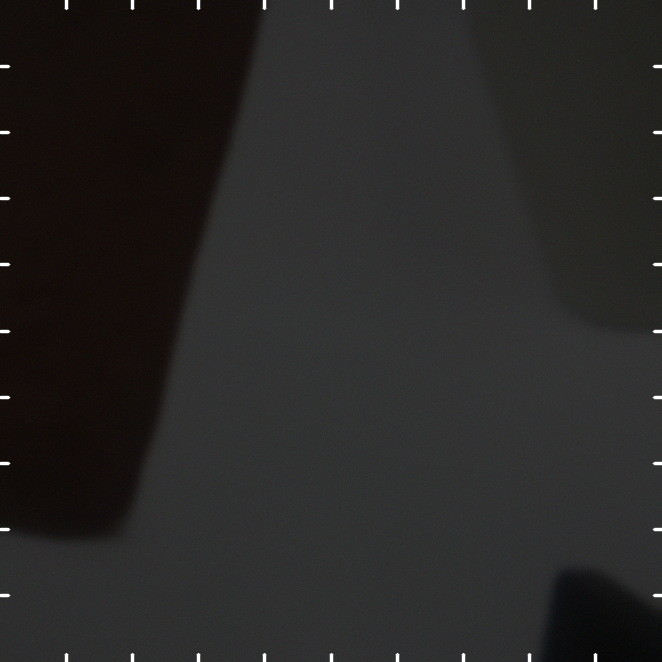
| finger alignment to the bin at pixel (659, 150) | Right 16.9 centimeters; up 3.1 centimeters. |
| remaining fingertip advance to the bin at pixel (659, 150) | 28.2 centimeters. |
